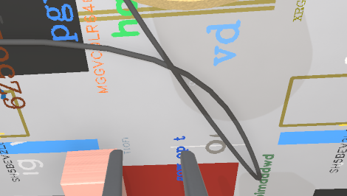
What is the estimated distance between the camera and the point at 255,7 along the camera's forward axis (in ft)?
0.722

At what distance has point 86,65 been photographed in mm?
237

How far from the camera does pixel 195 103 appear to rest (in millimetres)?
258

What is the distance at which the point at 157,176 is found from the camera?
0.311 m

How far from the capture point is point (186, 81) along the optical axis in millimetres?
250

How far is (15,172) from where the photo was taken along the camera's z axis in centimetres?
30.0

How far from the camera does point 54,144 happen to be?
281mm

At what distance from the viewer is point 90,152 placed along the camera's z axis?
284 millimetres
